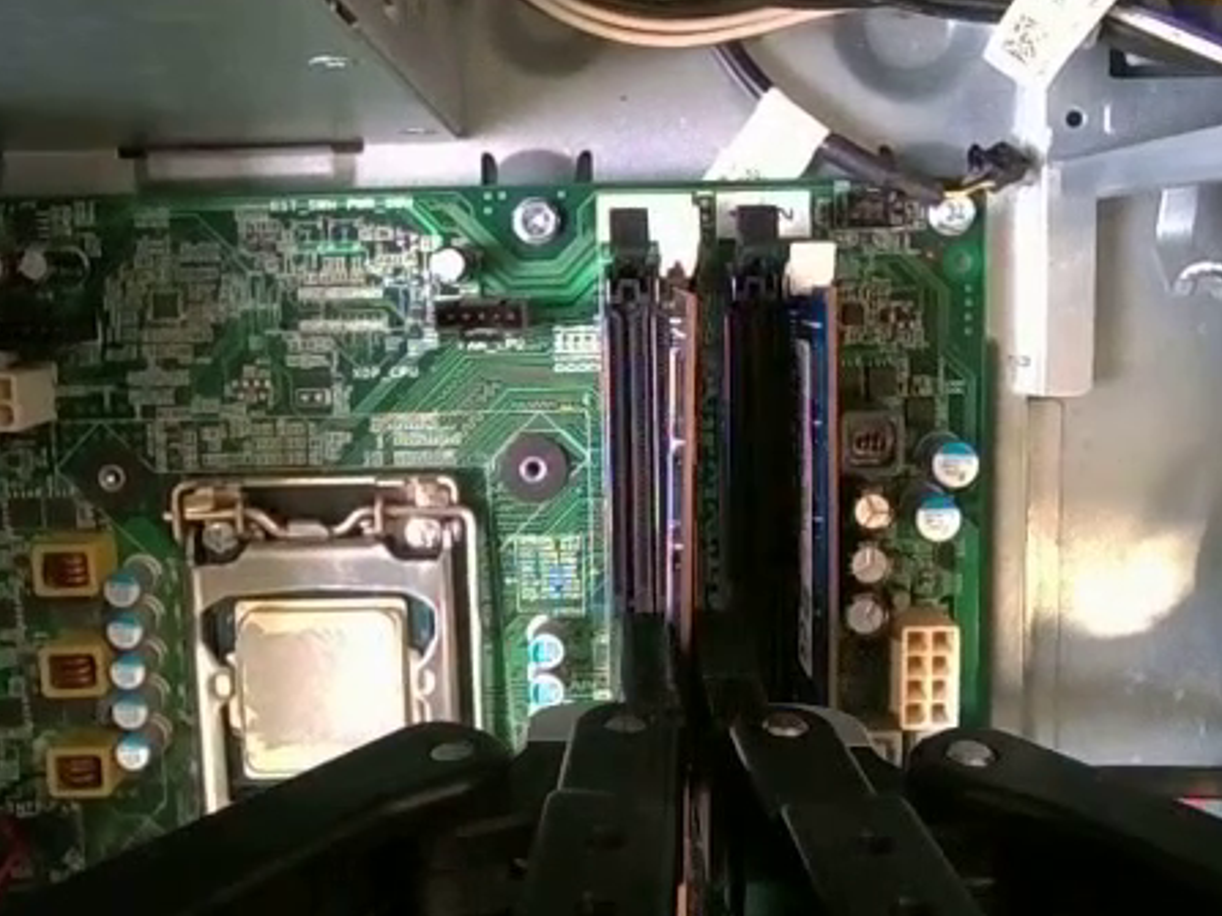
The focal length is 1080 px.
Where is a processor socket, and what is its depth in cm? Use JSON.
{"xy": [334, 586], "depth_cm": 18.9}
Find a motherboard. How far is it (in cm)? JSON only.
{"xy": [140, 504], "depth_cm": 19.1}
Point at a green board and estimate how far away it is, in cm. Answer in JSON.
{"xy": [225, 334], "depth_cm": 18.9}
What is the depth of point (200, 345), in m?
0.189
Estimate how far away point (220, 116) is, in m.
0.160
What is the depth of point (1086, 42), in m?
0.179
